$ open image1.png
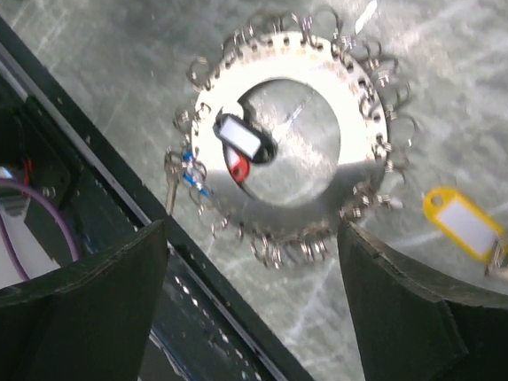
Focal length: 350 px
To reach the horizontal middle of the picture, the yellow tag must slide left.
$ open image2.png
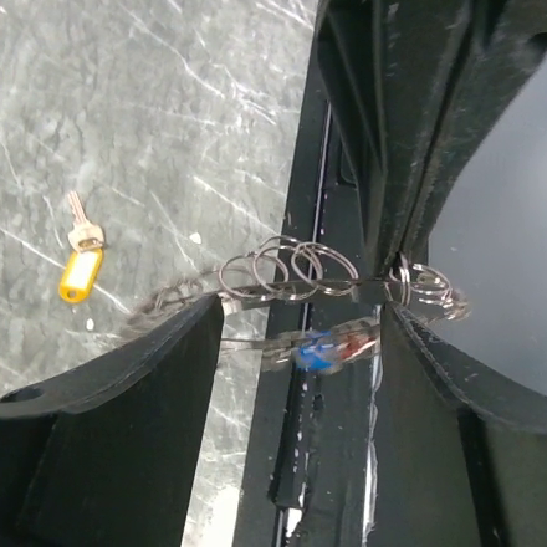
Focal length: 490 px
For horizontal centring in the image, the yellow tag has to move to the right.
